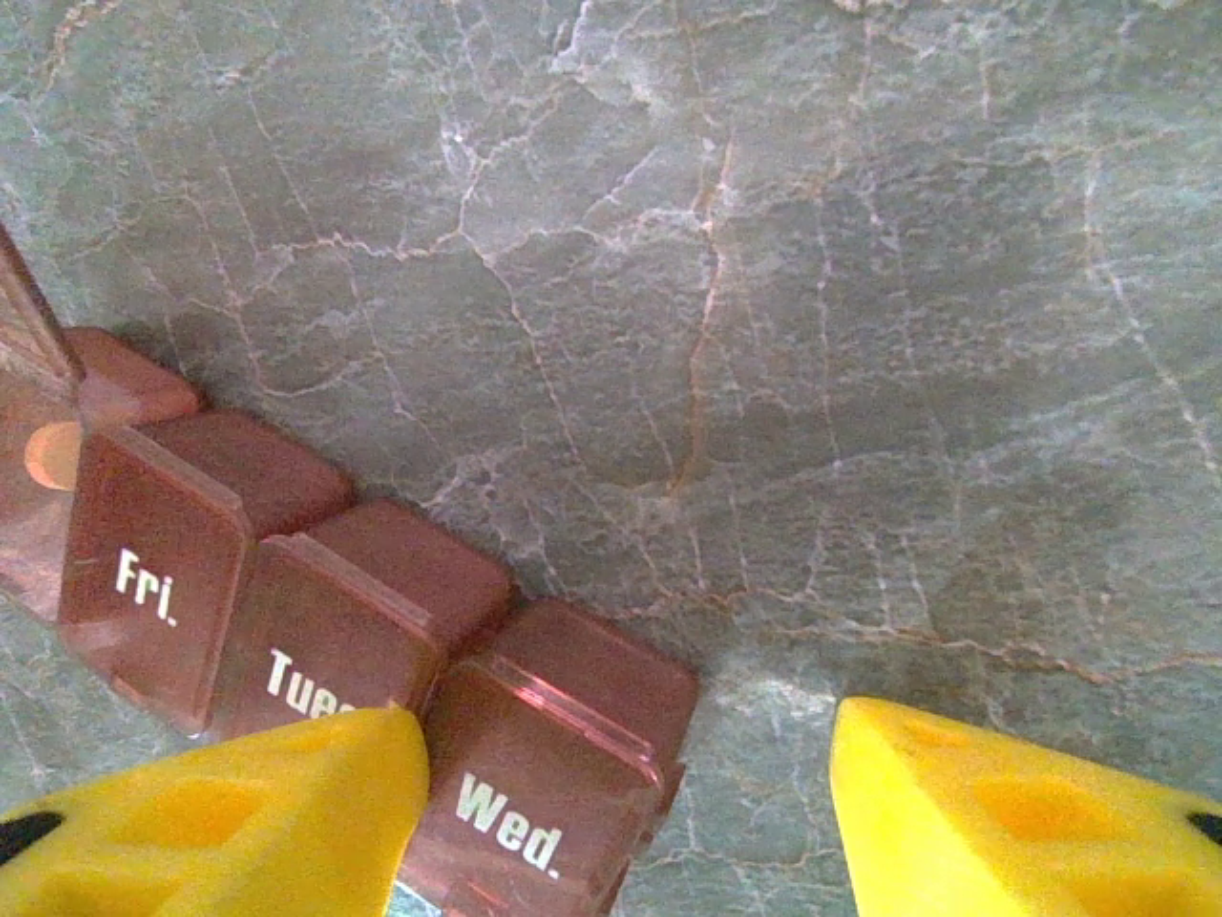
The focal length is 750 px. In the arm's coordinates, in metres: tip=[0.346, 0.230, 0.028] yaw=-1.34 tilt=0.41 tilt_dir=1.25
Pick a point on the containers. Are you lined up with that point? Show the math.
Containers: pixel (344, 640)
Where the gripper would land: (621, 733)
Gap right in the picture ≈ -0.031 m
Gap up in the picture ≈ 0.013 m
Picture right, in the arm's axes = (cos(yaw), sin(yaw)) = (cos(-1.34), sin(-1.34)) = (0.229, -0.973)
Picture up, in the arm's axes = (-sin(yaw), cos(yaw)) = (0.973, 0.229)
Move = gap right · picture right + gap up · picture up = -0.031 · (0.229, -0.973) + 0.013 · (0.973, 0.229) = (0.006, 0.033) m
Goal = tip + move = (0.346, 0.230) + (0.006, 0.033) = (0.352, 0.263) m
Length of the move = √(0.006² + 0.033²) = 0.034 m
Lined up (within 0.02 m)? 0.034 ≥ 0.02, so no
